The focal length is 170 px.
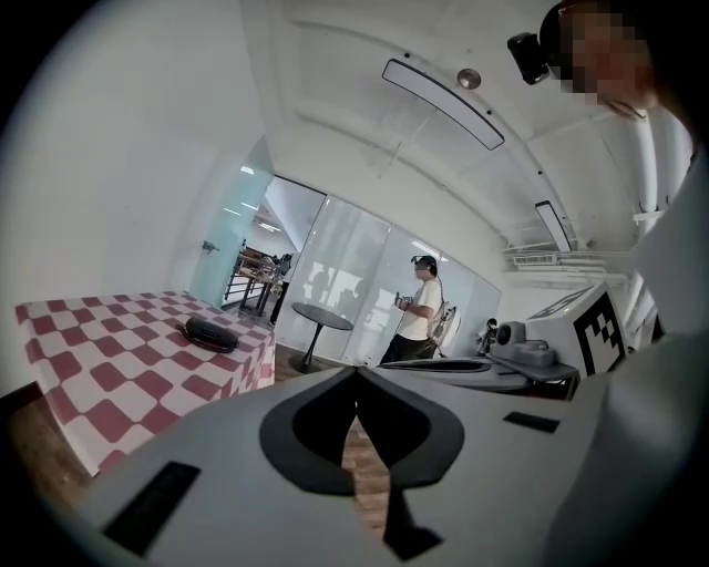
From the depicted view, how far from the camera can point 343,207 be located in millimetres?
2428

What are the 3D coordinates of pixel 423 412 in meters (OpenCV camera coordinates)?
(0.026, 0.047, 0.050)

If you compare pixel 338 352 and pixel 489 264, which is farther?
pixel 489 264

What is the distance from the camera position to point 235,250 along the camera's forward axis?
201.9 centimetres

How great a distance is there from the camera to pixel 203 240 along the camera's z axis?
50.76 inches

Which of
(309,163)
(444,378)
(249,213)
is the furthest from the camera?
(309,163)

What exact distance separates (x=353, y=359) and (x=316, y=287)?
1342 millimetres

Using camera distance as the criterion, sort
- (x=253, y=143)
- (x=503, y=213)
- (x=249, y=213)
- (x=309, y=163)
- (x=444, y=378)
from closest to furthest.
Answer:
(x=444, y=378) < (x=253, y=143) < (x=249, y=213) < (x=309, y=163) < (x=503, y=213)

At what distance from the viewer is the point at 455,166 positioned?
2087 millimetres

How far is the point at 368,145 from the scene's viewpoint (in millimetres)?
2356

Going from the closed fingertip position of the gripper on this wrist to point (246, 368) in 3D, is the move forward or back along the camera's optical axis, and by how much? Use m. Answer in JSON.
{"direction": "forward", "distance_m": 0.377}

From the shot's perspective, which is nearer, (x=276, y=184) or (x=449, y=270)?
(x=276, y=184)

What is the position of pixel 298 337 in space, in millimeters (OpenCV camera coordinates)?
(-840, 794, 2435)

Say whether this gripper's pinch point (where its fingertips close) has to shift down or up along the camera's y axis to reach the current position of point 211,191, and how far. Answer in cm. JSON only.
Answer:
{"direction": "up", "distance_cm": 91.3}

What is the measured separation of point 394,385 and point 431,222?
3.205 metres

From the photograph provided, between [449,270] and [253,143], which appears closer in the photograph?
[253,143]

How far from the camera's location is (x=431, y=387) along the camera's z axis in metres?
0.069

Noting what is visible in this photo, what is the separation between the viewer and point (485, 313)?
3.210 metres

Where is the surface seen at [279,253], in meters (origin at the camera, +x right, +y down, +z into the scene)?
(-1.448, -0.639, 3.104)

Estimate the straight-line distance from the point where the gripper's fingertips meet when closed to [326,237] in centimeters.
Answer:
246.6

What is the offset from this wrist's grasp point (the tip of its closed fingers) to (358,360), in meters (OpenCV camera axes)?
(0.074, 1.207, 2.556)

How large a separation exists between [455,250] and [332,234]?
2.313 metres

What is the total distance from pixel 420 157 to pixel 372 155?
31.05 inches

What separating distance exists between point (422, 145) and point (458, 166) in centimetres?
65.9

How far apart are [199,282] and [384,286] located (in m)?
2.482

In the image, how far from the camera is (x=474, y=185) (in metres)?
2.251

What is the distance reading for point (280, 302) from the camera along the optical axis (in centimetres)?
251.2
